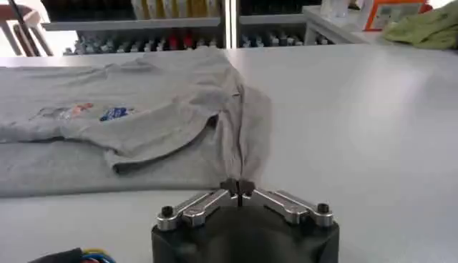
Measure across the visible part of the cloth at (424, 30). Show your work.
Real size ≈ 9.1 cm
Opposite edges: (419, 14), (430, 48)
Size in the image = √((430 - 419)² + (48 - 14)²) = 36 px
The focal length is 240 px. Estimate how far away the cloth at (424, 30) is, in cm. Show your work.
Depth = focal length × real size / size in the image = 240 × 9.1 / 36 = 60.7 cm
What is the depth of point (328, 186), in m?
0.23
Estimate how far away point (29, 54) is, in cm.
127.2
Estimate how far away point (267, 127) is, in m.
0.31
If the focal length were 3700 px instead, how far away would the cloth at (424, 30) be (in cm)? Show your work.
Depth = focal length × real size / size in the image = 3700 × 9.1 / 36 = 935.3 cm
